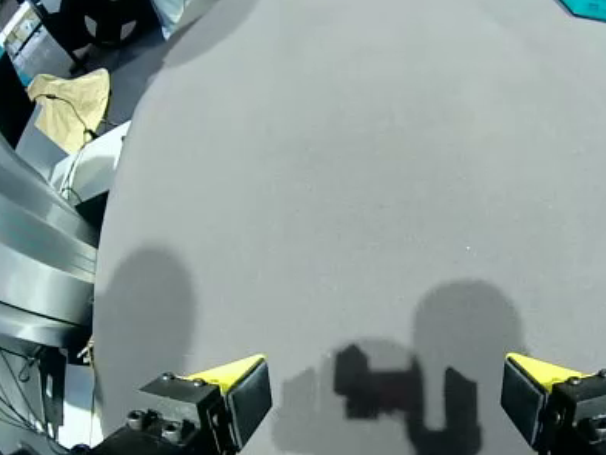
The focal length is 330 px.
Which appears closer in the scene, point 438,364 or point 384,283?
point 438,364

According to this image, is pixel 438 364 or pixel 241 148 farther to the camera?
pixel 241 148

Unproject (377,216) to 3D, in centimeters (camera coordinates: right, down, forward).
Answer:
(5.4, -0.8, 23.4)

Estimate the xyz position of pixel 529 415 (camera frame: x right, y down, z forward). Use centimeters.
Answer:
(6.2, 5.5, 6.6)

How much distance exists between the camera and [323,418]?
0.192 m

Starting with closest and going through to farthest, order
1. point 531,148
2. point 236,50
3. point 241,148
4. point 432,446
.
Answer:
point 432,446
point 531,148
point 241,148
point 236,50

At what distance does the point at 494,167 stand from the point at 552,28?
256 millimetres

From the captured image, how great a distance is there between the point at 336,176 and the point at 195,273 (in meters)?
0.142

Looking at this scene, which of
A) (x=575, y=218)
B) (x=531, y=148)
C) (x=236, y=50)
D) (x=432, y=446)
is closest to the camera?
(x=432, y=446)

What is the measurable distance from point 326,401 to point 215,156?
0.774ft

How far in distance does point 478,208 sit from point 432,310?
0.272 feet

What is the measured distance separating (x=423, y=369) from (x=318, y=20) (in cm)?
40.0

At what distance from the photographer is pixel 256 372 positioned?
0.326 feet

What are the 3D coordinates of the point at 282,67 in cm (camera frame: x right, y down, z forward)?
(-3.1, -17.6, 33.4)

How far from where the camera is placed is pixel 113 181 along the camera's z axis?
35.4 cm

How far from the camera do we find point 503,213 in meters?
0.205

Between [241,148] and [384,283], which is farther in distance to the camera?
[241,148]

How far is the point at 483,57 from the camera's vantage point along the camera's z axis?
0.871 feet

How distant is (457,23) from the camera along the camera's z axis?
29.6cm

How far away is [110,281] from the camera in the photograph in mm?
297

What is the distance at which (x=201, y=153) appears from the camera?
1.036 ft

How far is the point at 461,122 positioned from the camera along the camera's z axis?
0.798 ft

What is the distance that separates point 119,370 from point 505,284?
0.338 m
